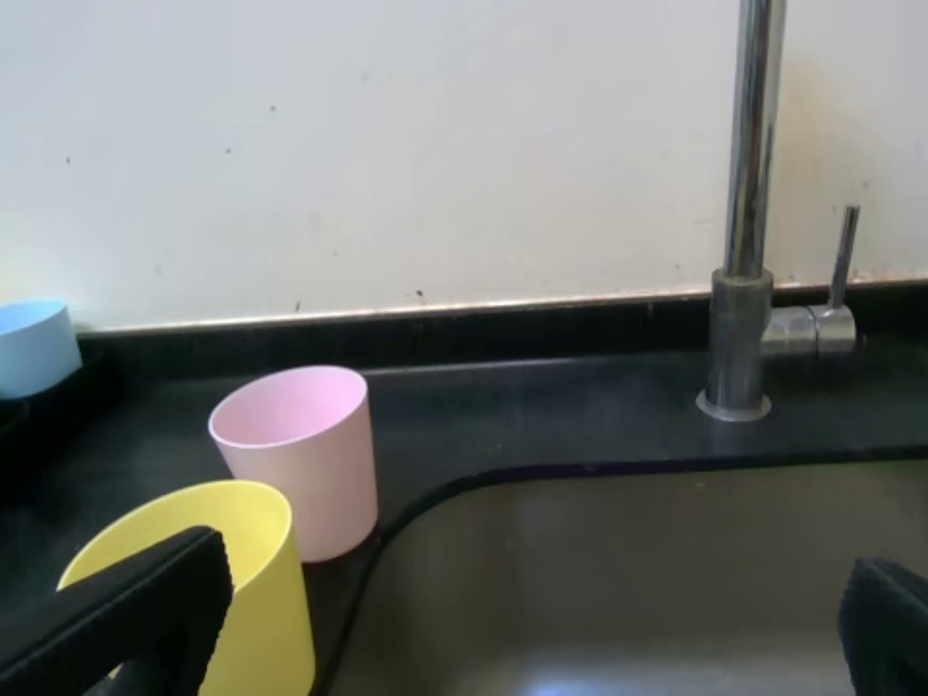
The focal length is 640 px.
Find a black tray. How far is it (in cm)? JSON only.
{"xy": [31, 424], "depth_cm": 42.5}
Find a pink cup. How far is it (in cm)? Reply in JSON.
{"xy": [298, 461], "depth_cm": 29.3}
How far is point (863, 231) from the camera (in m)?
0.476
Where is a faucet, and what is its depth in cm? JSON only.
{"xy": [758, 331], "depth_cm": 38.5}
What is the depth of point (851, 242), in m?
0.383
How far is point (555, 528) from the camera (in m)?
0.397
